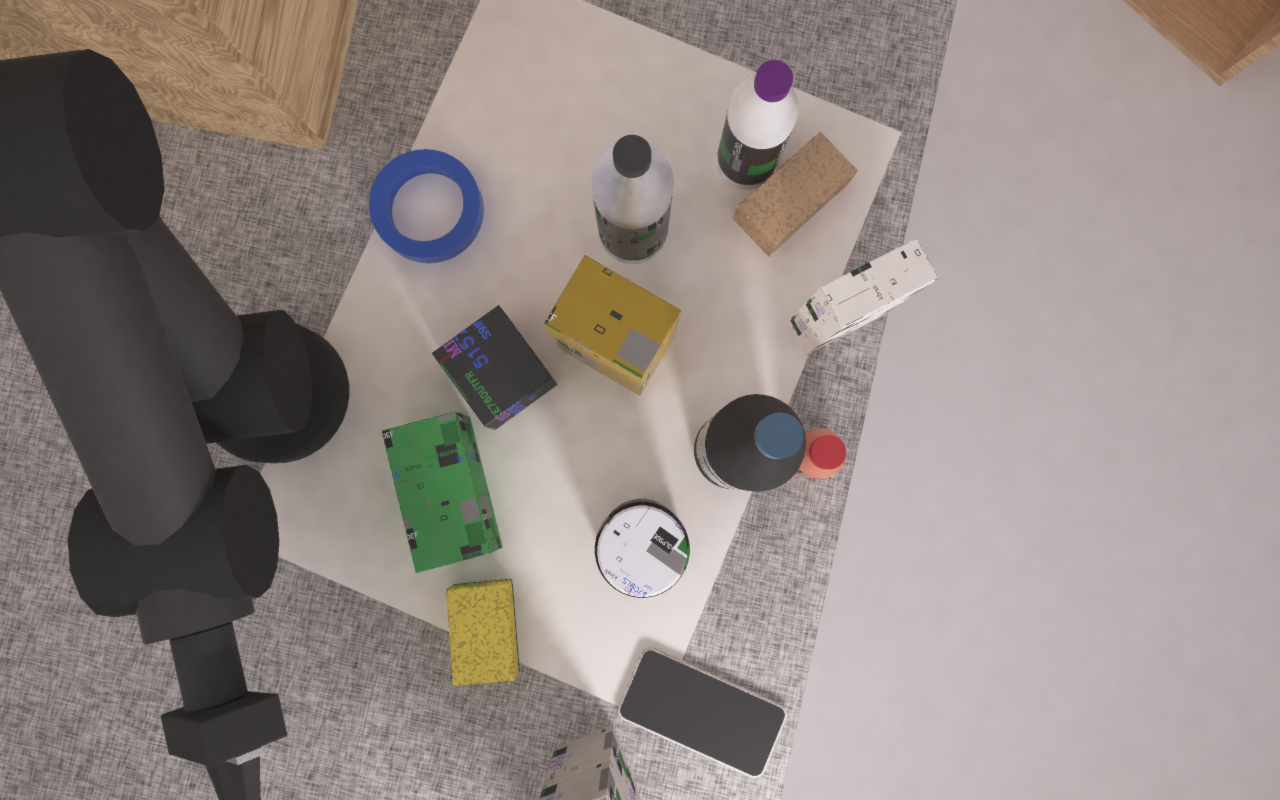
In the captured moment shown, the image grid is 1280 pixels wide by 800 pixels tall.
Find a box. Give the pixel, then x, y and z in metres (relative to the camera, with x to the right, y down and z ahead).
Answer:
[612, 325], at (-0.023, -0.061, 0.748)

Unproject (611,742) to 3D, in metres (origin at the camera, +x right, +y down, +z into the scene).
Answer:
(-0.025, 0.305, 0.809)

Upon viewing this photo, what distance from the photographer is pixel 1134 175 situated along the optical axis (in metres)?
1.675

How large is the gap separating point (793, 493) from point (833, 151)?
0.333m

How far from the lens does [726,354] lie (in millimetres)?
901

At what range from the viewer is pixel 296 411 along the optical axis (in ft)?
2.540

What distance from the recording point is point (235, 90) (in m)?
0.790

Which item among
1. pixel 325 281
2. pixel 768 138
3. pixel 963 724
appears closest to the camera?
pixel 768 138

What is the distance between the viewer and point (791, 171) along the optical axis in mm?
874

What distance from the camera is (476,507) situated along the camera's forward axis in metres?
0.810

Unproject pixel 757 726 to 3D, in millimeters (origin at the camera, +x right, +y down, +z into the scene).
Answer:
(111, 310, 861)

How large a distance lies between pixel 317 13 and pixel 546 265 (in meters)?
0.311

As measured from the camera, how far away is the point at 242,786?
0.674 metres

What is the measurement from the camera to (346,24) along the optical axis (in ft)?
2.996

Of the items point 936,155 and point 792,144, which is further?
point 936,155

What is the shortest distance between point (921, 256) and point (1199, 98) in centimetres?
132.5

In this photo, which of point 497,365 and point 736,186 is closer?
point 497,365

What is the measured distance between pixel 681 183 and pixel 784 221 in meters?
0.117
